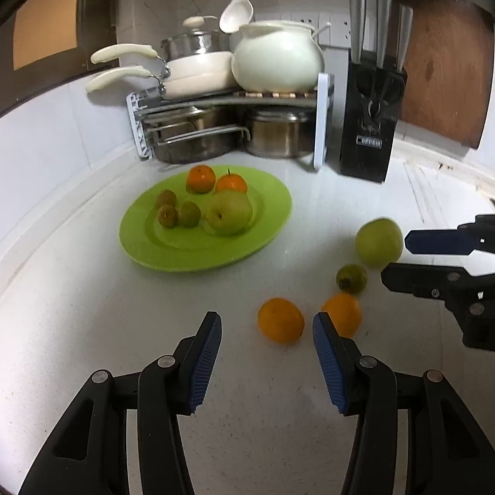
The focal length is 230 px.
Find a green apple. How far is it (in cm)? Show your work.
Position in the image: (228, 209)
Endpoints: (206, 212), (252, 212)
Span in the image = 252 - 206 = 46 px
Physical span ≈ 4.8 cm
Depth = focal length * physical span / span in the image = 230 * 4.8 / 46 = 24.0 cm
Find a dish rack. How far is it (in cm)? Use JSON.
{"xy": [145, 102], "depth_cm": 38.4}
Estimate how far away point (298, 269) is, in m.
0.226
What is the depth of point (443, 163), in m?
0.407
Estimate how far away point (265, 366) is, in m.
0.159
